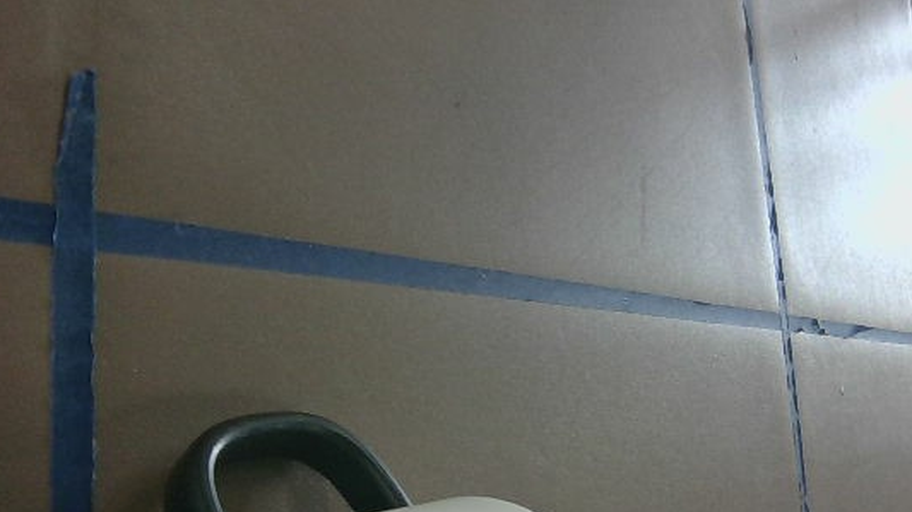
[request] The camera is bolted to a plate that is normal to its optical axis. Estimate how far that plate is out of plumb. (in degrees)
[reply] 44°
